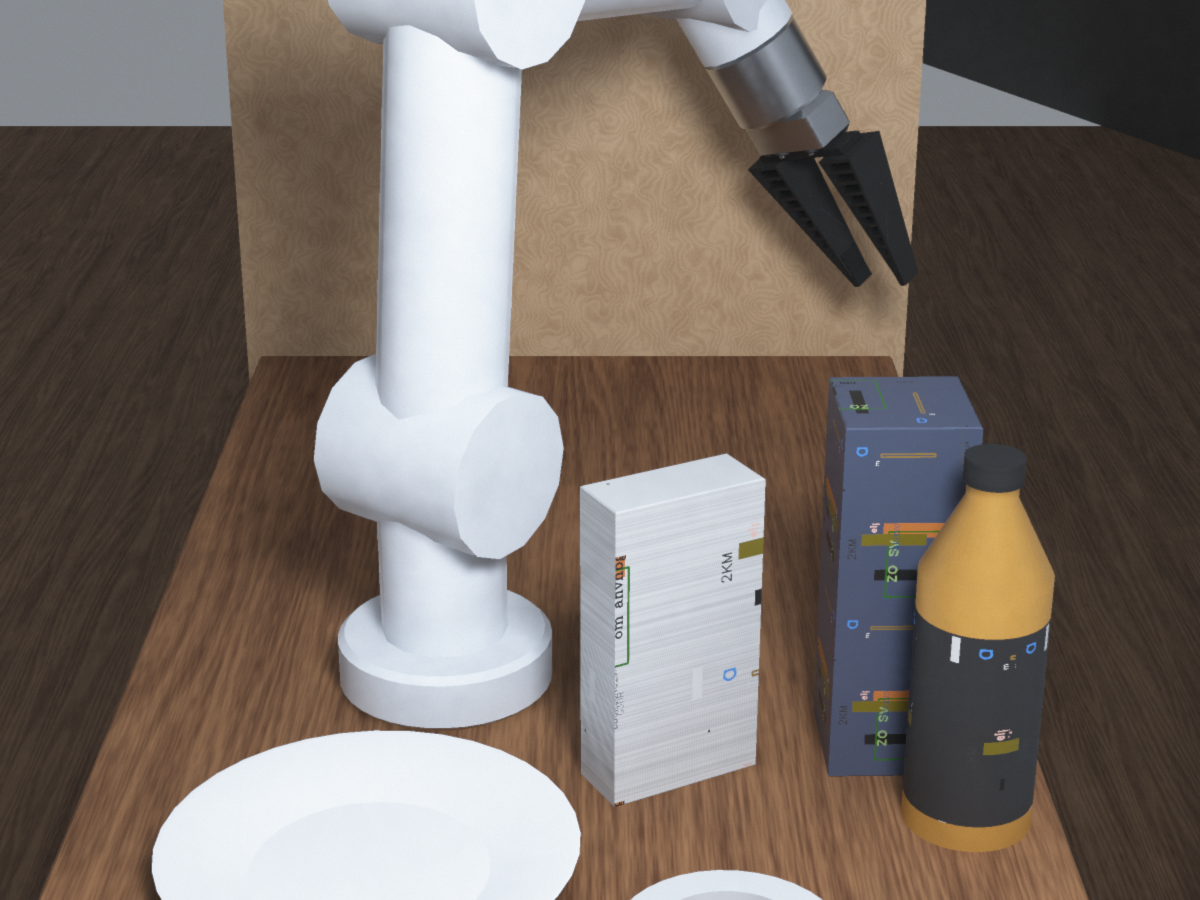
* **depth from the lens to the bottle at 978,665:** 40.9 inches
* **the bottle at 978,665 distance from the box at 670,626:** 6.3 inches
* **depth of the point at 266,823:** 43.0 inches
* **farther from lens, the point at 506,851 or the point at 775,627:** the point at 775,627
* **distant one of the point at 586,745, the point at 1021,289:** the point at 1021,289
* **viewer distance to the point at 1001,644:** 40.7 inches
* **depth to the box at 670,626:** 43.0 inches
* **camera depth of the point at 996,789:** 42.0 inches
